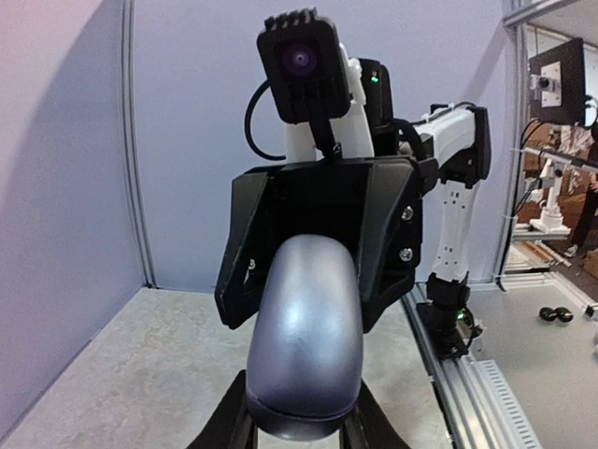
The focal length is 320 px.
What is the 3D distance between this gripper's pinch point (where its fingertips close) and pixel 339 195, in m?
0.095

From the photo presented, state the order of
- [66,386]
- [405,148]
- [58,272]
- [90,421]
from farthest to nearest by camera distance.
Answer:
[58,272], [66,386], [90,421], [405,148]

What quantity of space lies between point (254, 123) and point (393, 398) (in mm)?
656

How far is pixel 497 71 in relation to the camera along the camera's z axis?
0.638 metres

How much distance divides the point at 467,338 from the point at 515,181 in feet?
1.408

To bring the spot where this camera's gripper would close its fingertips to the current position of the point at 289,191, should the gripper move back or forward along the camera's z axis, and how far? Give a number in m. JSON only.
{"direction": "forward", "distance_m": 0.073}

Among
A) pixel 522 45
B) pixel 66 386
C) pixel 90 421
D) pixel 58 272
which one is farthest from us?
pixel 522 45

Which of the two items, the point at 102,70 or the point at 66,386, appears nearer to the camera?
the point at 66,386

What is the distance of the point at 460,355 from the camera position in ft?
1.740

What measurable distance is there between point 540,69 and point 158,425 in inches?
46.82

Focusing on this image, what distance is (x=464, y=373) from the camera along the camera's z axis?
48.4cm

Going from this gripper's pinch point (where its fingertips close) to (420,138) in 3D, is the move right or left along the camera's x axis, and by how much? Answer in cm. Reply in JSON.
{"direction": "right", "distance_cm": 12.2}

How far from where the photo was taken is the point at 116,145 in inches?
28.52

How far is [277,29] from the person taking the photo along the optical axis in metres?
0.120

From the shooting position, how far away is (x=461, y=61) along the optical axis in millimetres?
644

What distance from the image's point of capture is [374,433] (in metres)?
0.060

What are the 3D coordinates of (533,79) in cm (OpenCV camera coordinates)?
(63.1, -37.3, 62.9)

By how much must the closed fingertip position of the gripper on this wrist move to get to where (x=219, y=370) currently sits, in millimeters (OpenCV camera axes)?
(-144, 227, 442)

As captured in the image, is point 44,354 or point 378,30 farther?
point 378,30

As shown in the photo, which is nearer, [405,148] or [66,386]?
[405,148]

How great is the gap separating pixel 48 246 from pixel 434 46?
95.6cm

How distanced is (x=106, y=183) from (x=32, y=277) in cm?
31.7

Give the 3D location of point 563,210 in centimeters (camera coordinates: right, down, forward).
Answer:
(310.8, -11.9, 279.3)

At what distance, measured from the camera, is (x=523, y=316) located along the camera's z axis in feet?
2.040

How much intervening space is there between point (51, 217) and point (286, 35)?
0.620 meters

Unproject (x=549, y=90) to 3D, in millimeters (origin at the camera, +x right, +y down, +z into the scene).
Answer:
(673, -345, 610)

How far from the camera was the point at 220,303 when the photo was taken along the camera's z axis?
0.107 meters
